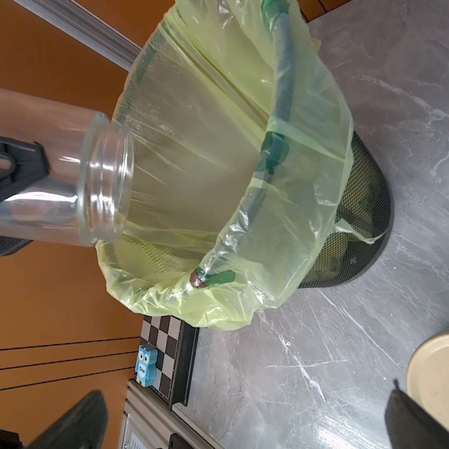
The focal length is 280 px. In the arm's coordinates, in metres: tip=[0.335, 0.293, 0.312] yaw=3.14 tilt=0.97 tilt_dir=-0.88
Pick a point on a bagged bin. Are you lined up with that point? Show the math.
Bagged bin: at (233, 109)
Going straight down, the gripper lands at: (433, 344)
Offset right in the image ≈ -0.118 m
Offset up in the image ≈ 0.226 m
Image right, in the arm's axes = (cos(yaw), sin(yaw)) = (cos(3.14), sin(3.14)) = (-1.000, 0.002)
Image up, in the arm's axes = (-sin(yaw), cos(yaw)) = (-0.002, -1.000)
Move = offset right × image right + offset up × image up = -0.118 × (-1.000, 0.002) + 0.226 × (-0.002, -1.000) = (0.118, -0.226) m
Goal = tip + move = (0.335, 0.293) + (0.118, -0.226) = (0.453, 0.067) m
Distance to move = √(0.118² + (-0.226)²) = 0.255 m
Lined up (within 0.02 m)? 0.255 ≥ 0.02, so no
